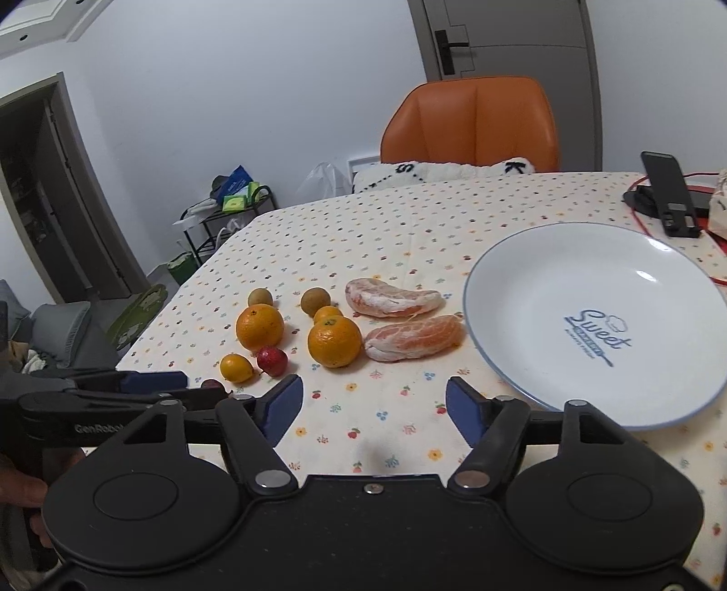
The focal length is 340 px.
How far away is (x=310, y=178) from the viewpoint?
1572 mm

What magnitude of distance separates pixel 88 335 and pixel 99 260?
1614 millimetres

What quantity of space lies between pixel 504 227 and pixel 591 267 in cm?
12.7

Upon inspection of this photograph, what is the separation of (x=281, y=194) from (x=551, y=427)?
81.87 inches

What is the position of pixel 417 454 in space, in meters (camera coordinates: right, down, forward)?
(0.025, 0.089, 0.181)

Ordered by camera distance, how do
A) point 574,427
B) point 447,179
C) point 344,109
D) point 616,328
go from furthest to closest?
point 344,109 → point 447,179 → point 616,328 → point 574,427

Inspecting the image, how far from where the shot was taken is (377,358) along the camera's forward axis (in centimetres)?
24.5

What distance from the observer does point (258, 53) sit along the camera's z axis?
1.408m

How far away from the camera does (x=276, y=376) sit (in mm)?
260

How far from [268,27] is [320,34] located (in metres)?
0.309

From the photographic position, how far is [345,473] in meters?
0.180

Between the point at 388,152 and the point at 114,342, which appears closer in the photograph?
the point at 388,152

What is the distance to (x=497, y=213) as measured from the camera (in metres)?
0.397

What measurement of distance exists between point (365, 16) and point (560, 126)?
1.127 m

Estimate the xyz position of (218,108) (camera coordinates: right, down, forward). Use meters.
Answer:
(-0.927, -1.143, 1.631)

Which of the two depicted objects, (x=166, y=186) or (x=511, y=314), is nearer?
(x=511, y=314)

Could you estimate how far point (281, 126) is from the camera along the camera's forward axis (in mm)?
1676

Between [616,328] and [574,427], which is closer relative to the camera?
[574,427]

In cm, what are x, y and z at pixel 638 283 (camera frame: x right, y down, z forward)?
(22.2, -1.4, 22.1)

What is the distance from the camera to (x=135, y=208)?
2.180 meters

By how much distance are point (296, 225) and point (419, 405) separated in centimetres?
39.1

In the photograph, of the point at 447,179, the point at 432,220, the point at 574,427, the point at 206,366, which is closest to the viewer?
the point at 574,427

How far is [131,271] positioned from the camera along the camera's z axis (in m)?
2.293
